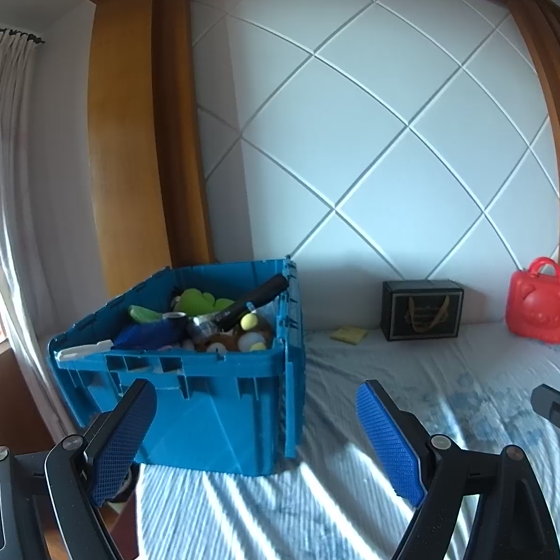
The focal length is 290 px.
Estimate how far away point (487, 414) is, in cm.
48.5
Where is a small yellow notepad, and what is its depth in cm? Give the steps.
Pixel: (347, 334)
Edge pixels: (335, 330), (363, 338)
Apparent size = √((363 - 335)² + (338 - 330)²) = 29 px
Actual size ≈ 10.3 cm
Distance from the camera = focal length × actual size / apparent size = 290 × 10.3 / 29 = 103.0 cm
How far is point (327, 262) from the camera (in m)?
0.99
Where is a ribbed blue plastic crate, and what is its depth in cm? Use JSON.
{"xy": [222, 408], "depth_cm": 39.7}
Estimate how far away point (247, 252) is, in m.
1.03
